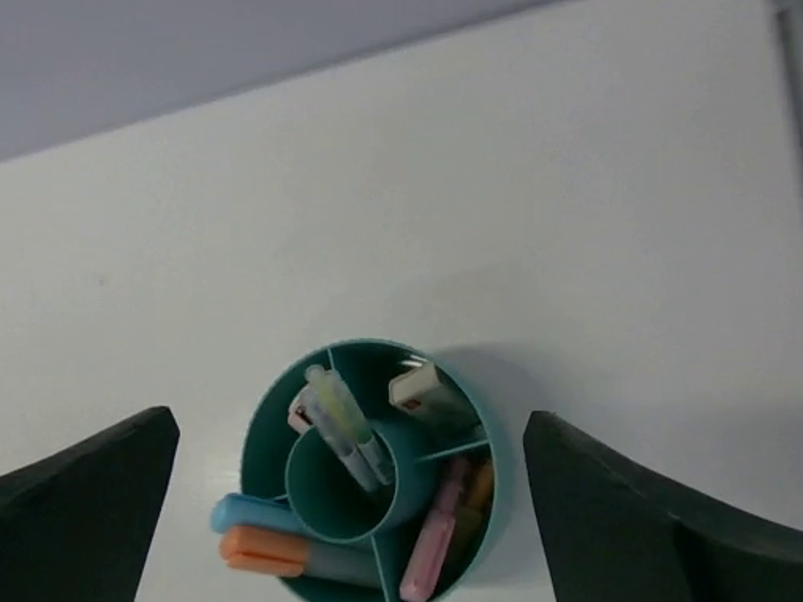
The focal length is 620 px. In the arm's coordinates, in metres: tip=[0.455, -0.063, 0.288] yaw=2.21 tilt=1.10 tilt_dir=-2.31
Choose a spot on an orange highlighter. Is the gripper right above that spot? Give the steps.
Orange highlighter: pixel (260, 550)
Going straight down, the gripper lands at: (490, 448)
Error right in the image ~ -0.119 m
Error up in the image ~ -0.053 m
Image right, in the arm's axes = (cos(yaw), sin(yaw)) = (cos(2.21), sin(2.21)) = (-0.597, 0.803)
Image up, in the arm's axes = (-sin(yaw), cos(yaw)) = (-0.803, -0.597)
Move = error right * image right + error up * image up = -0.119 * (-0.597, 0.803) + (-0.053) * (-0.803, -0.597) = (0.114, -0.064) m
New position = tip + move = (0.455, -0.063) + (0.114, -0.064) = (0.569, -0.127) m
Length of the move = sqrt(0.114**2 + (-0.064)**2) = 0.131 m
Lined up (within 0.02 m)? 0.131 >= 0.02, so no
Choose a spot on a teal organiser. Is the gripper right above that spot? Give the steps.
Teal organiser: pixel (288, 466)
Going straight down, the gripper lands at: (490, 448)
Error right in the image ~ -0.099 m
Error up in the image ~ -0.009 m
Image right, in the arm's axes = (cos(yaw), sin(yaw)) = (cos(2.21), sin(2.21)) = (-0.597, 0.803)
Image up, in the arm's axes = (-sin(yaw), cos(yaw)) = (-0.803, -0.597)
Move = error right * image right + error up * image up = -0.099 * (-0.597, 0.803) + (-0.009) * (-0.803, -0.597) = (0.066, -0.074) m
New position = tip + move = (0.455, -0.063) + (0.066, -0.074) = (0.521, -0.137) m
Length of the move = sqrt(0.066**2 + (-0.074)**2) = 0.099 m
Lined up (within 0.02 m)? 0.099 >= 0.02, so no
